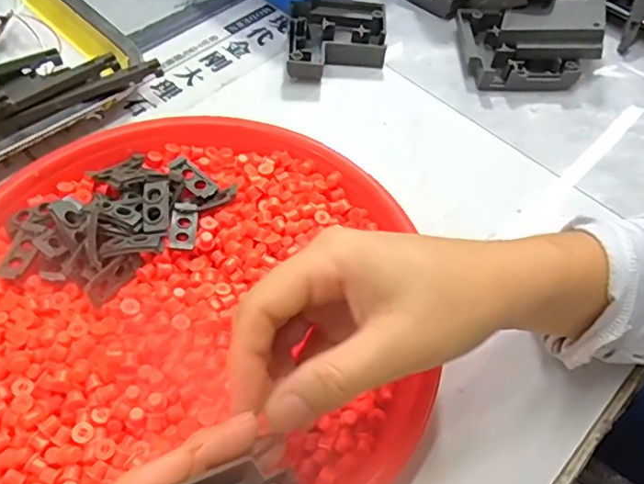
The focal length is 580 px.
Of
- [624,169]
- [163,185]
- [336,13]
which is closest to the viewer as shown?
[163,185]

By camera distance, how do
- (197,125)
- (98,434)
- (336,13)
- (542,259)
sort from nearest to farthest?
(542,259)
(98,434)
(197,125)
(336,13)

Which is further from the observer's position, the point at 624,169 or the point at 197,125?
the point at 624,169

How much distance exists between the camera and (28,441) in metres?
0.257

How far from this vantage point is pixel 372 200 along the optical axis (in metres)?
0.342

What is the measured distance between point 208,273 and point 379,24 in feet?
0.869

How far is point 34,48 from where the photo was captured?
42.9 cm

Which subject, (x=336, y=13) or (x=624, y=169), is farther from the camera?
(x=336, y=13)

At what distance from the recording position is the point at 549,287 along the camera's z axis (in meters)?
0.232

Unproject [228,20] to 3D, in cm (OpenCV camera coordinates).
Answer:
(-7.7, -18.2, 47.8)

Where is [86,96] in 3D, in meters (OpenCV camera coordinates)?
(-0.155, -0.096, 0.384)

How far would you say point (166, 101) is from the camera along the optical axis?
0.420 meters

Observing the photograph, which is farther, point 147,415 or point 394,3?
point 394,3

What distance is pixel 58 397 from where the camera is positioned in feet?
0.883

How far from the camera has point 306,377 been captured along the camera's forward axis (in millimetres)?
207

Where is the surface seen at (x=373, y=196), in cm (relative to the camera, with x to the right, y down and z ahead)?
(3.0, -2.7, 34.2)

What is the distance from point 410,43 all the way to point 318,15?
77mm

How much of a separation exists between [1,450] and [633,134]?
43.8cm

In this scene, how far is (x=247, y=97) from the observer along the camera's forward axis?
0.425 meters

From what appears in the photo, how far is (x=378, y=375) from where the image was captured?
0.201 meters

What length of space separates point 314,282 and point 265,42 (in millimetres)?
308

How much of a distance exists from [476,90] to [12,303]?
343mm

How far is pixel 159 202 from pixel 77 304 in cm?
6.7
